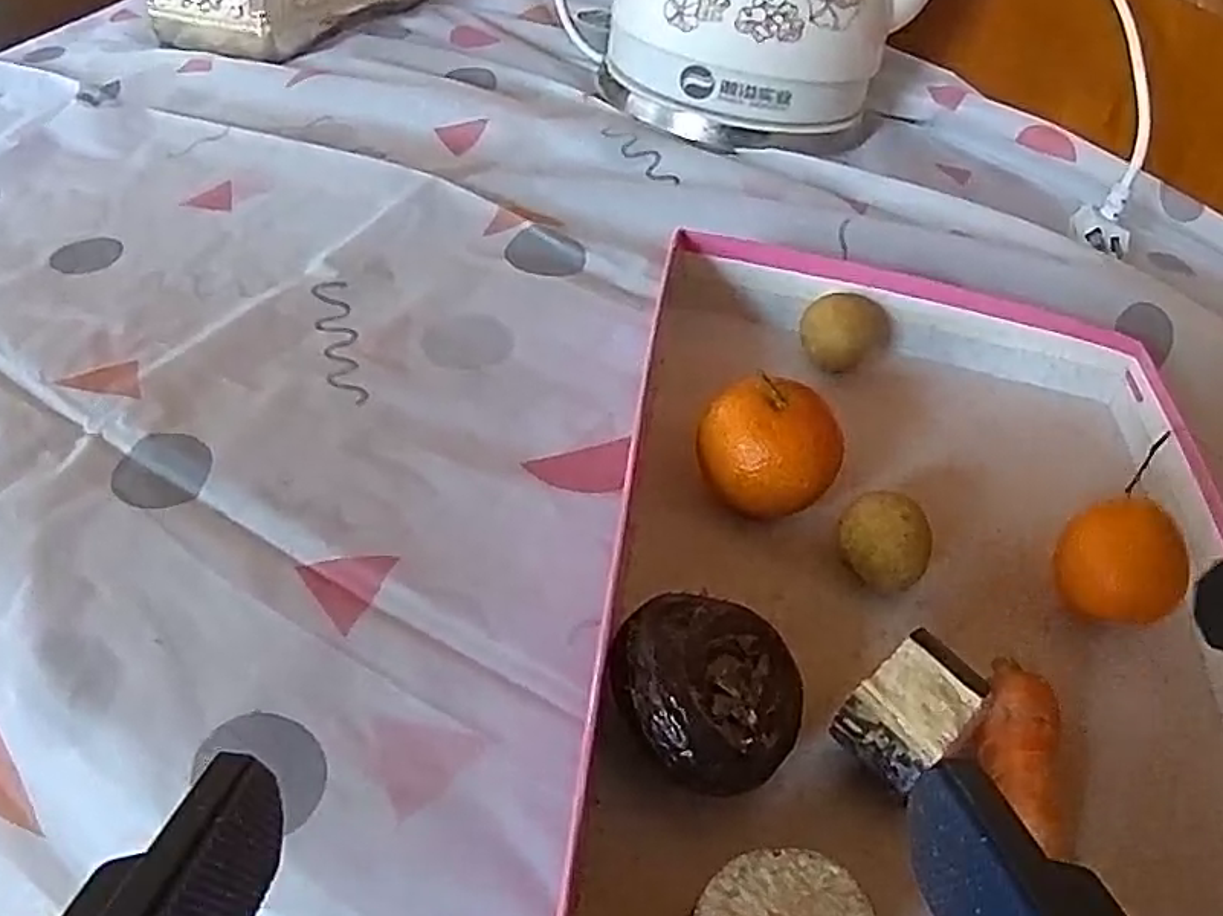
Judging by the image, how wide do you think the tan fruit at (884, 535) is? Answer in m. Just the number.
Answer: 0.027
Distance, the small carrot at (1020, 713) to the tan fruit at (884, 535)? Answer in m. Just the number.
Answer: 0.059
How far is the small carrot at (1020, 713) from me, looking through this camera? Answer in m. Just the number.
Answer: 0.200
